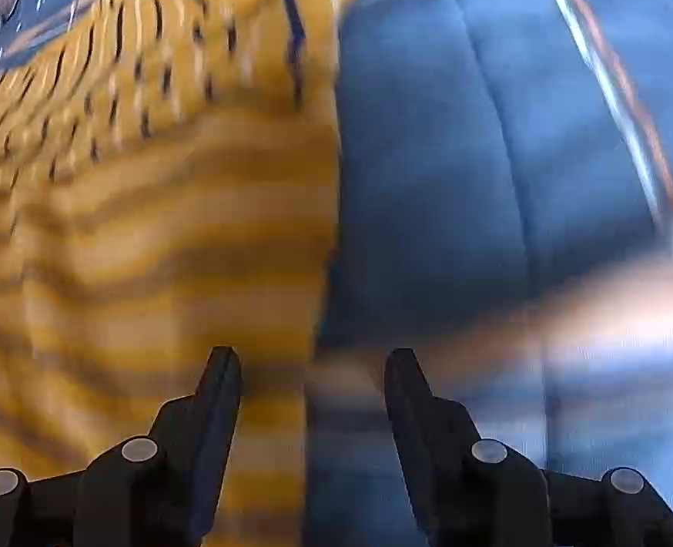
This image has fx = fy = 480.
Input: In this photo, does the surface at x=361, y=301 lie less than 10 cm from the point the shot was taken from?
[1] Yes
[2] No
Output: 2
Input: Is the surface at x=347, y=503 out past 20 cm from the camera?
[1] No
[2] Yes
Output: 1
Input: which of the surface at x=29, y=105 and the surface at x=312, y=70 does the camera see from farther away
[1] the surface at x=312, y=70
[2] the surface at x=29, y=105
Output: 2
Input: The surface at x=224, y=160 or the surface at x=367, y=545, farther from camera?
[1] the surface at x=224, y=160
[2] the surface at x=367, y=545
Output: 1
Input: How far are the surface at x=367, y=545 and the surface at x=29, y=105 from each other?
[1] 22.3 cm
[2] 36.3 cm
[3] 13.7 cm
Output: 2
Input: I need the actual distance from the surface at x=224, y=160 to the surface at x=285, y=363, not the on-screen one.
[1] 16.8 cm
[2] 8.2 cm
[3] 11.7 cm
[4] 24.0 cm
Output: 2
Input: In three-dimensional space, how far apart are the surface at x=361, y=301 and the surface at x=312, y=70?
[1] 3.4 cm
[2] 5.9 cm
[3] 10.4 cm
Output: 3
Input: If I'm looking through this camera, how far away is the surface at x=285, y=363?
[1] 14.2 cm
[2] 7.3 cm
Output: 1
